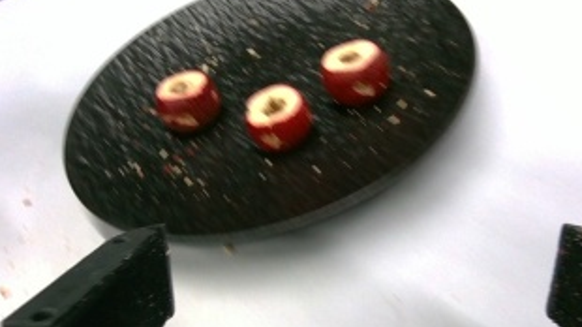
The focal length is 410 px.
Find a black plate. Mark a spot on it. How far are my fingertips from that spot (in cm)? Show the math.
Where the fingertips would meet: at (354, 224), depth ≈ 11.2 cm
Black plate: at (198, 183), depth ≈ 18.0 cm
Ahead = object depth − fingertip depth = 18.0 − 11.2 = 6.8 cm
Right of the fingertips ≈ -6.3 cm
Down from the fingertips ≈ -1.4 cm
Straight-line distance = √(ahead² + right² + down²) = √(6.8² + (-6.3)² + (-1.4)²) = 9.4 cm
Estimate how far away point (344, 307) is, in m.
0.146
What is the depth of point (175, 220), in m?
0.158
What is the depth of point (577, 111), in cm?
17.9
